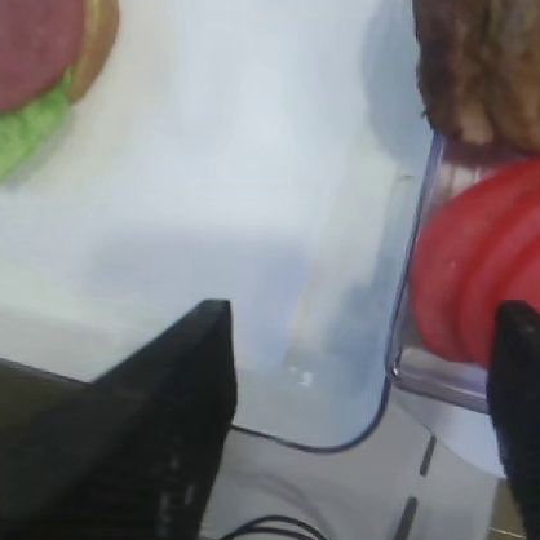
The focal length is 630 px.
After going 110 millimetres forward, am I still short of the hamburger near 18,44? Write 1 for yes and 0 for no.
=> 1
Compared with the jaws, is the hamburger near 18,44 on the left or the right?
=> Left!
